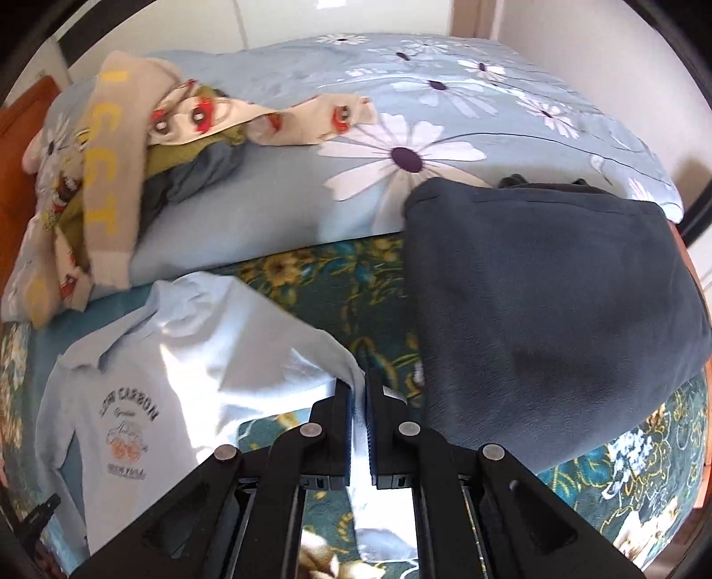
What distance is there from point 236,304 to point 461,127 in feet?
1.19

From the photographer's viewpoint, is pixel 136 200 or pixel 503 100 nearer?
pixel 136 200

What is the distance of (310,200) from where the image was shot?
0.27m

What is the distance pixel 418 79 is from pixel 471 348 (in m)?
0.50

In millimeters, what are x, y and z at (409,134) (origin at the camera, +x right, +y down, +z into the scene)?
(70, -214, 293)

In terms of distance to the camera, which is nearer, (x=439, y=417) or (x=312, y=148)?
(x=439, y=417)

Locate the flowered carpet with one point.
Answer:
(357, 284)

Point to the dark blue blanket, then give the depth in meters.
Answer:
(548, 311), 0.145 meters

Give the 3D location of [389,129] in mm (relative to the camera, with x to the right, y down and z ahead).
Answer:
(45, -227, 301)

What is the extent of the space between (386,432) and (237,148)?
35.2 centimetres

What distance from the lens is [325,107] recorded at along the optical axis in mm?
314

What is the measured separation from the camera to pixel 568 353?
0.436ft

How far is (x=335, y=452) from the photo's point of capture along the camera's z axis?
74mm

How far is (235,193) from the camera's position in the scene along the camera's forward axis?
0.28 m

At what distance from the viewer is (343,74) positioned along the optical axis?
433mm

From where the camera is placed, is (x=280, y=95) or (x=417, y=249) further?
(x=280, y=95)

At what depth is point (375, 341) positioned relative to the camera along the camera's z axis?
0.818ft

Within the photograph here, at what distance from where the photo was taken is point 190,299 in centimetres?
26.8

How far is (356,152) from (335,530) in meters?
0.39
